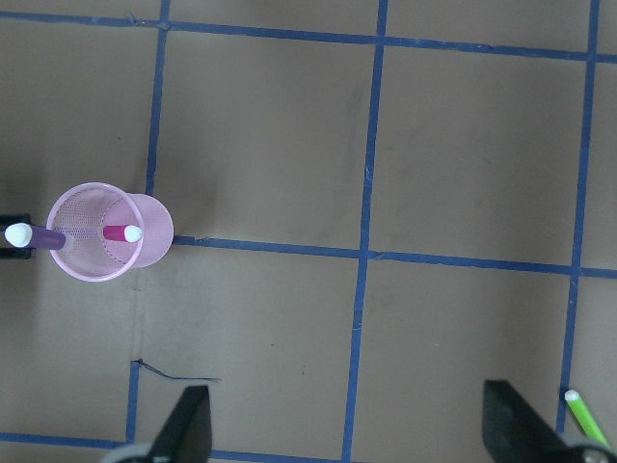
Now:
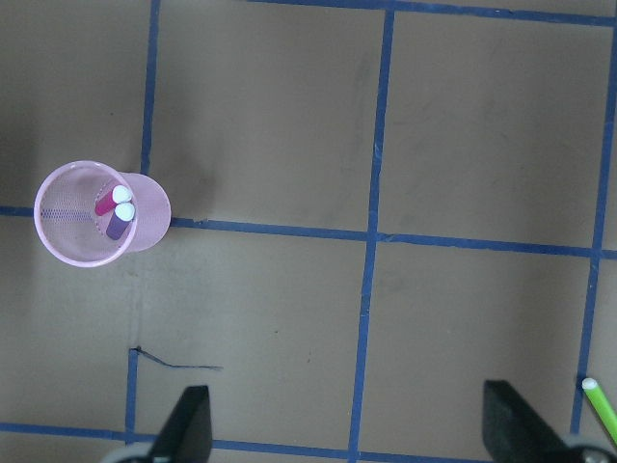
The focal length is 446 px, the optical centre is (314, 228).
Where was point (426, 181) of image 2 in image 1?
[414, 203]
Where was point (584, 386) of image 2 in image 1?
[567, 397]
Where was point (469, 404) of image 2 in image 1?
[456, 416]
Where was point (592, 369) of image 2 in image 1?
[574, 382]
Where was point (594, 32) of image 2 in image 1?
[569, 65]
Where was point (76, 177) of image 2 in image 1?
[86, 197]
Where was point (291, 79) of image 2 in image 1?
[288, 107]
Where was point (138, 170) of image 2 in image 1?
[143, 191]
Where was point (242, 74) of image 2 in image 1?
[242, 102]
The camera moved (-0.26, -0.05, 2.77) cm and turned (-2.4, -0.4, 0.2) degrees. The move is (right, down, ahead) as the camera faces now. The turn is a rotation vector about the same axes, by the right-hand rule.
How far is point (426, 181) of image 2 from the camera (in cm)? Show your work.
Same point in image 1: (414, 203)
Lens distortion: small
Without the rotation = (414, 203) rotated by (2.4, 0.4, -0.2) degrees = (417, 184)
Parallax in x = 417 - 426 = -9 px, too small to triangulate
Depth by eye ≈ 47.2 cm
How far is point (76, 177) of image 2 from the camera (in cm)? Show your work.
Same point in image 1: (86, 197)
Lens distortion: small
Without the rotation = (86, 197) rotated by (2.4, 0.4, -0.2) degrees = (89, 179)
Parallax in x = 89 - 76 = 13 px
Pixels from centre = 89 - 314 = -225 px
Depth = (focal length * move right - pixels from centre * move ahead) / parallax = (446 * (-0.26) - (-225) * 2.77) / 13 = (-115.96 - (-623.25)) / 13 = 507.29 / 13 = 39.0 cm
